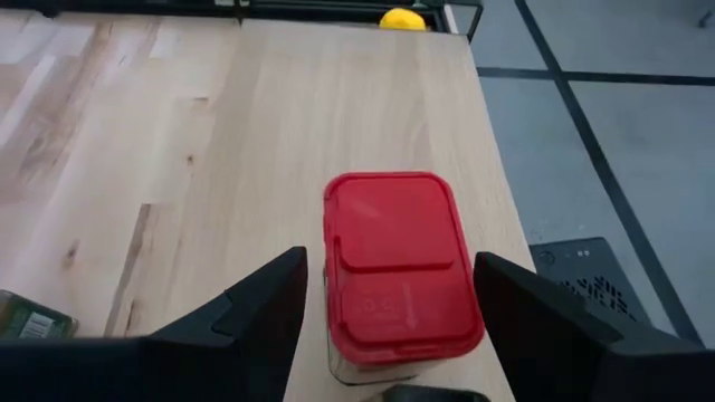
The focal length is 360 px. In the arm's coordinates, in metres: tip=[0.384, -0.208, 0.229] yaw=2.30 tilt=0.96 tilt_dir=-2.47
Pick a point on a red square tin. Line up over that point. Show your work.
Red square tin: at (398, 262)
Where the gripper would land: (392, 269)
Offset right in the picture ≈ 0.002 m
Offset up in the picture ≈ 0.002 m
Picture right, in the arm's axes = (cos(yaw), sin(yaw)) = (cos(2.30), sin(2.30)) = (-0.666, 0.746)
Picture up, in the arm's axes = (-sin(yaw), cos(yaw)) = (-0.746, -0.666)
Move = offset right · picture right + offset up · picture up = 0.002 · (-0.666, 0.746) + 0.002 · (-0.746, -0.666) = (-0.003, 0.000) m
Target = tip + move = (0.384, -0.208) + (-0.003, 0.000) = (0.381, -0.208) m
Distance to move = √((-0.003)² + 0.000²) = 0.003 m
Lined up before the move (within 0.02 m)? 0.003 < 0.02, so yes
